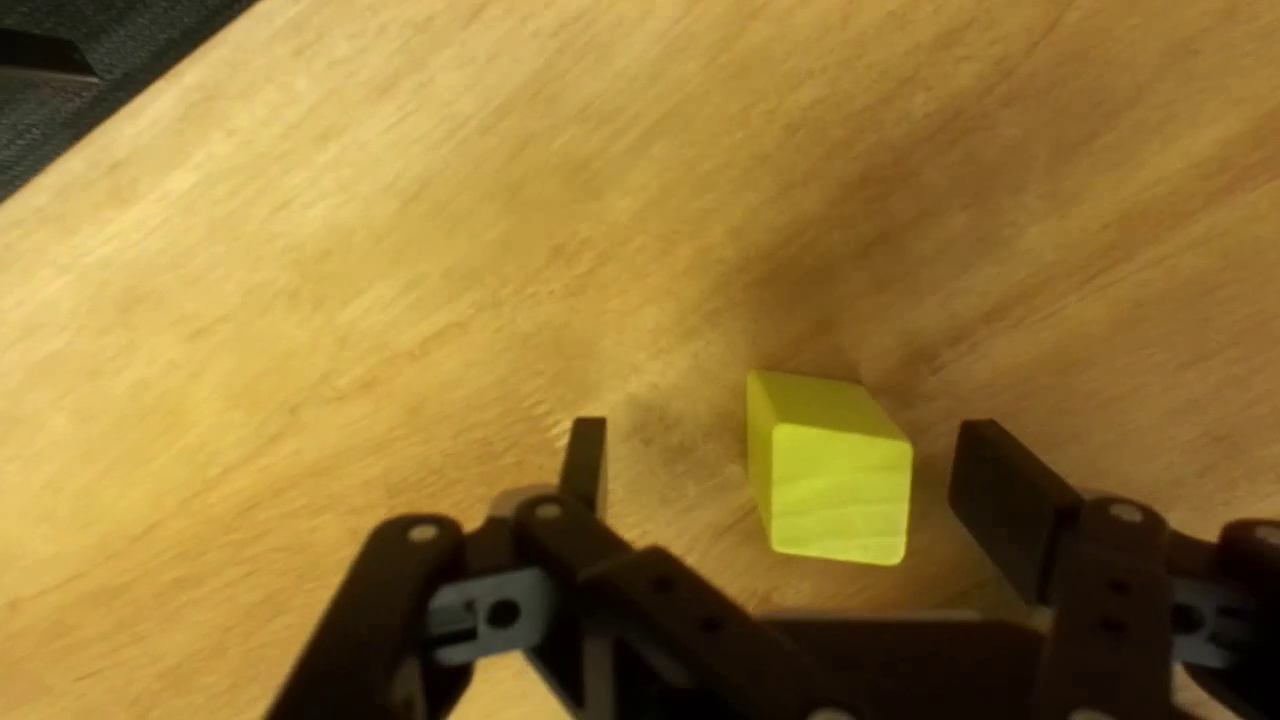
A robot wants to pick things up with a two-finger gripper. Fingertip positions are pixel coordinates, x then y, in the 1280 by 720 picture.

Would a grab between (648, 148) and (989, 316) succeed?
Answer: No

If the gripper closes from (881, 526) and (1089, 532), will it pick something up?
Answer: No

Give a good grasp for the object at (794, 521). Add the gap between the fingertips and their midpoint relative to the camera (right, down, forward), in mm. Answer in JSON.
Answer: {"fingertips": [[702, 444], [920, 439]], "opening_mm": 51, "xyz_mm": [40, 18, 171]}

